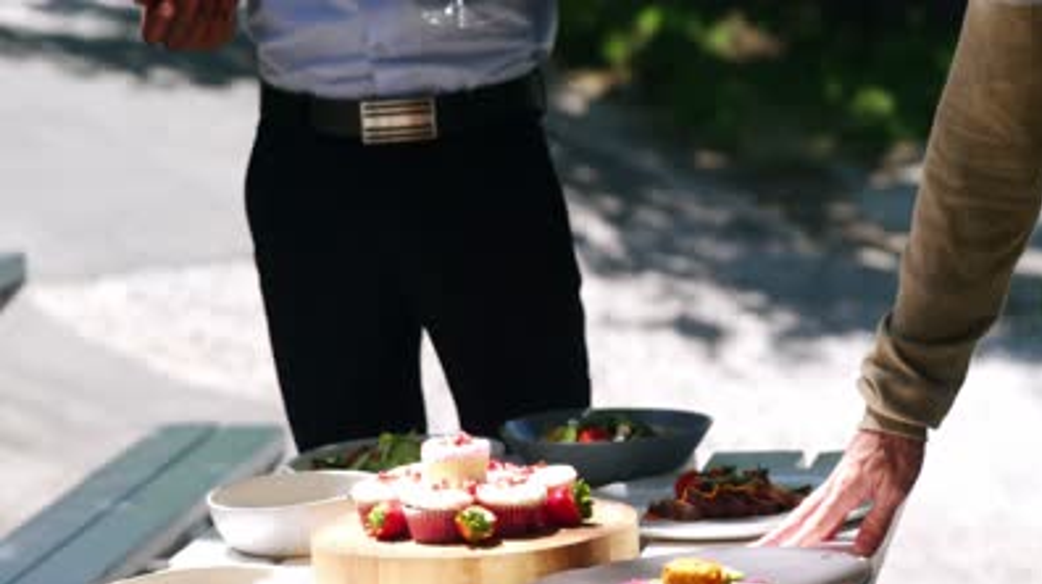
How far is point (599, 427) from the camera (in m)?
5.171
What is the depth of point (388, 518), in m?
4.277
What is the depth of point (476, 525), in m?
4.206
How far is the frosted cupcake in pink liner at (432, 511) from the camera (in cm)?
422.9
